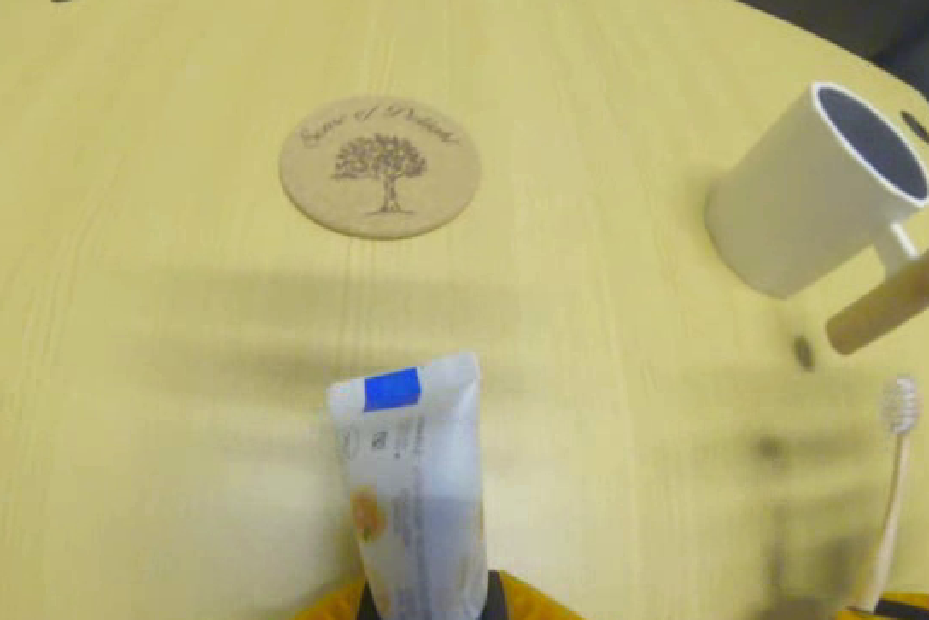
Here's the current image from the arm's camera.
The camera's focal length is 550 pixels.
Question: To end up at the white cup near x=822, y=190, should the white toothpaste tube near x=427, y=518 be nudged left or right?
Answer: right

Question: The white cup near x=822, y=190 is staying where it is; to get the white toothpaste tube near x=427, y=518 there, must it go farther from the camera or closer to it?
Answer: farther

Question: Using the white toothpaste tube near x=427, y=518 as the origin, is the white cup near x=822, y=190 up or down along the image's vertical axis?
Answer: up

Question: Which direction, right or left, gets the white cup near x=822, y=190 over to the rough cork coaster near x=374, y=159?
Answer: left

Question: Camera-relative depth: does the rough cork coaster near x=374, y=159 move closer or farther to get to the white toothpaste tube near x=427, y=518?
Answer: closer

